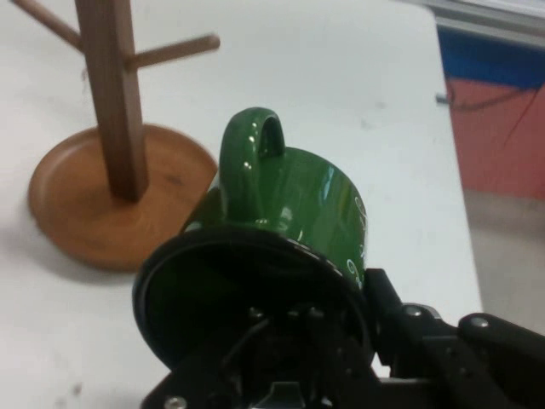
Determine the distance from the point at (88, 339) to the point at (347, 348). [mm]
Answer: about 282 millimetres
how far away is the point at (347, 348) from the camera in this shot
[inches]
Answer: about 4.6 inches
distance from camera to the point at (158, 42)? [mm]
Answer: about 580 millimetres
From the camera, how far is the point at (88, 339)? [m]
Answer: about 0.353 metres
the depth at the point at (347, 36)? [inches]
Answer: about 25.2 inches
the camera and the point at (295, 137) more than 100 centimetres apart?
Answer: no
